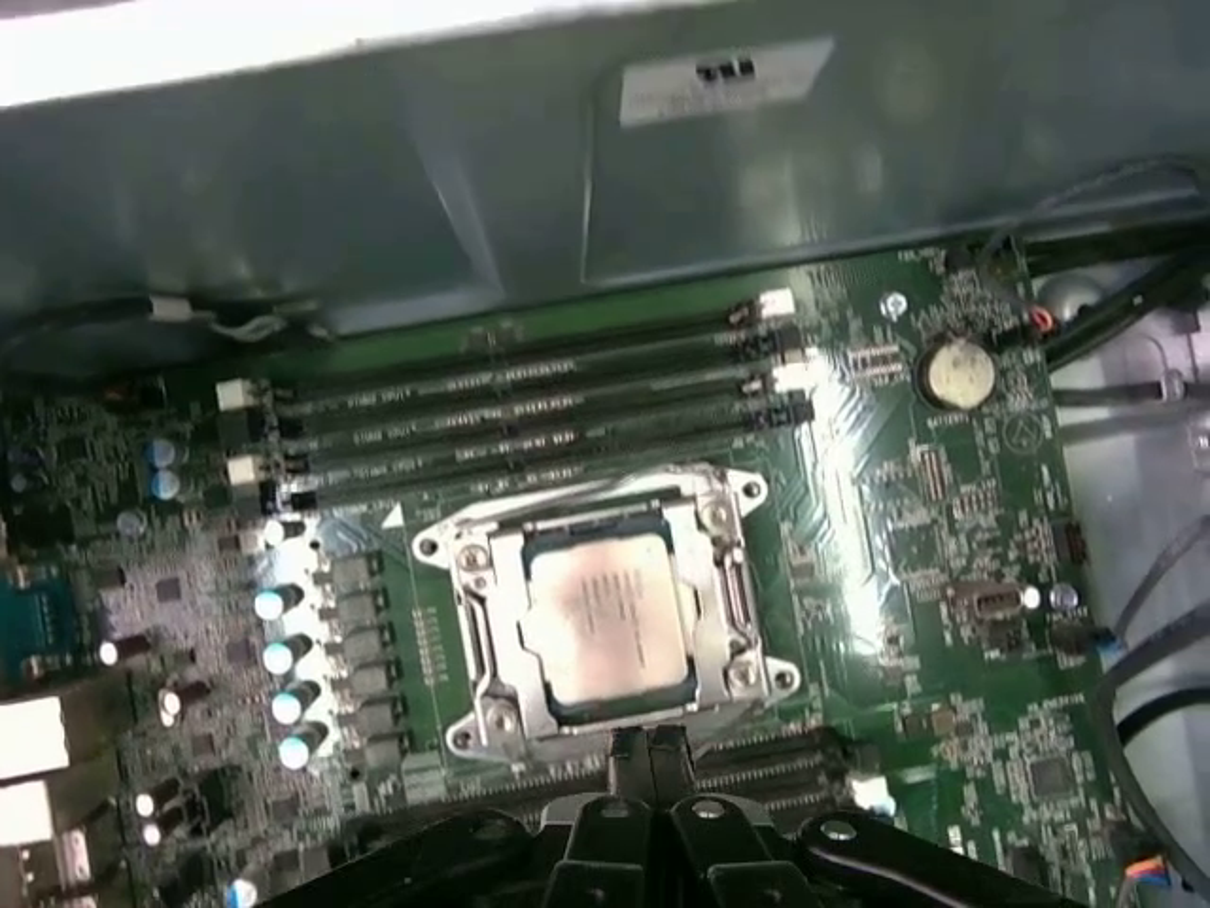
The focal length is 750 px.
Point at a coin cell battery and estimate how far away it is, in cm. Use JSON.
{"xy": [955, 371], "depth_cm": 21.9}
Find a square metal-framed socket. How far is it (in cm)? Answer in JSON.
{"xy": [473, 634], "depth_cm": 21.3}
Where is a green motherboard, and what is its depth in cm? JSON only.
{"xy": [948, 528], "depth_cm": 22.4}
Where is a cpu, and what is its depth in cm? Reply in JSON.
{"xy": [607, 615], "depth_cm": 21.1}
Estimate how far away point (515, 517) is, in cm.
21.5
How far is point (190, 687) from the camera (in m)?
0.208
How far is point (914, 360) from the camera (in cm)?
22.5
